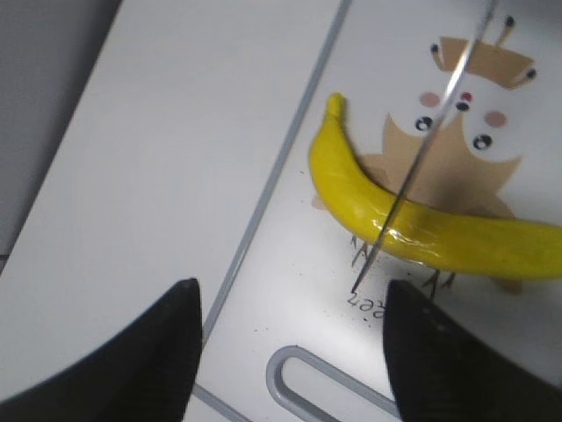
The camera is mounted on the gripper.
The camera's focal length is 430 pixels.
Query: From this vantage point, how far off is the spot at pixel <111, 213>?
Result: 37 cm
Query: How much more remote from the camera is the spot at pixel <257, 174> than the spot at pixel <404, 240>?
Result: 8 cm
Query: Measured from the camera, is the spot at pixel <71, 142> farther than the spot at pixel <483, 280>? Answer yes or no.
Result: yes
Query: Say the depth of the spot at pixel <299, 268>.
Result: 31 cm
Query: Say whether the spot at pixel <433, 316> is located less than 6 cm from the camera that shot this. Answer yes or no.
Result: no
